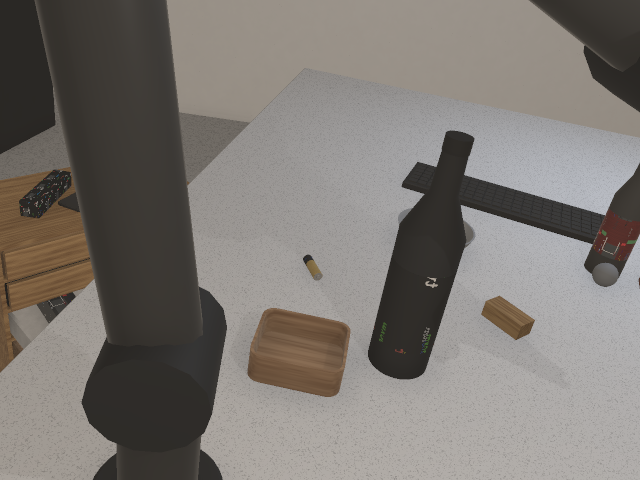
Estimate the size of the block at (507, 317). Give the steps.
True size ~ 7.3 cm
Endpoints: (485, 302), (529, 333)
Apparent size = sqrt((529 - 485)**2 + (333 - 302)**2) = 54 px
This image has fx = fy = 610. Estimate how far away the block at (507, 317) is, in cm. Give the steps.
Depth = focal length * true size / apparent size = 610 * 7.3 / 54 = 82.5 cm
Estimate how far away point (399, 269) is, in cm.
68.3
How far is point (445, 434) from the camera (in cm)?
67.6
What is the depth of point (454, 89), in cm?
340.5
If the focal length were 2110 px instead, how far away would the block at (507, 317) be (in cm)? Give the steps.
Depth = focal length * true size / apparent size = 2110 * 7.3 / 54 = 285.2 cm
